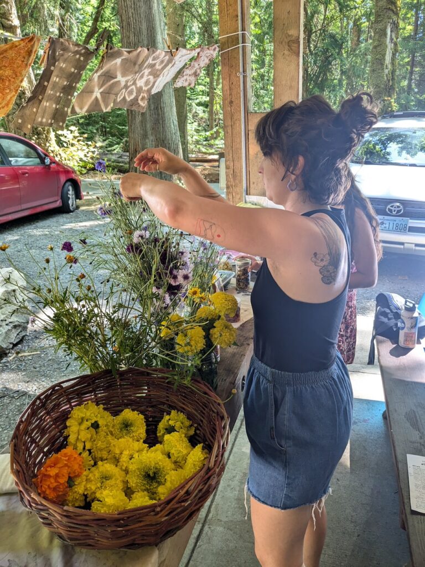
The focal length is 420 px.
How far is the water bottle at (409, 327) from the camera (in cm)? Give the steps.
Edges: (409, 300), (405, 348)
Actual size ~ 27.6 cm
Size in pixels = sqrt((409 - 405)**2 + (348 - 300)**2) = 48 px
Depth = focal length * actual size / size in pixels = 420 * 27.6 / 48 = 241.5 cm
